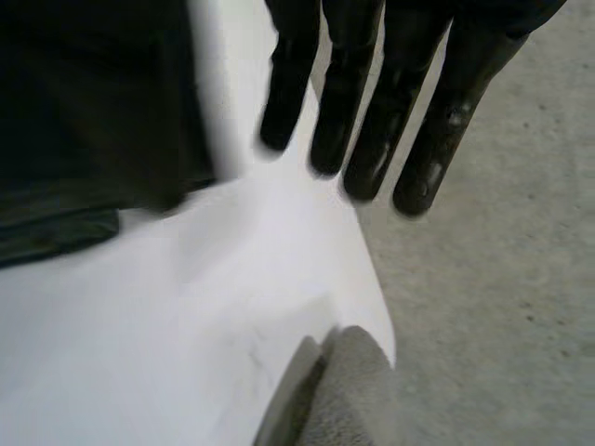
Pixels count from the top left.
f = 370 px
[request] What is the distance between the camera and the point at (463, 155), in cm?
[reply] About 52.4 centimeters from the camera.
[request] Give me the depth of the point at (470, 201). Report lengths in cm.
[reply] It's 53.8 centimeters away.
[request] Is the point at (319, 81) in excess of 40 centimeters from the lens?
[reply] yes
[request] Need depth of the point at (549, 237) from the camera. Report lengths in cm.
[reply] 51.6 centimeters from the camera.
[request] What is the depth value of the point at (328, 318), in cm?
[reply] The camera is 38.4 centimeters from the point at (328, 318).
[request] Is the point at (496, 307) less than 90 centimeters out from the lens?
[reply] yes
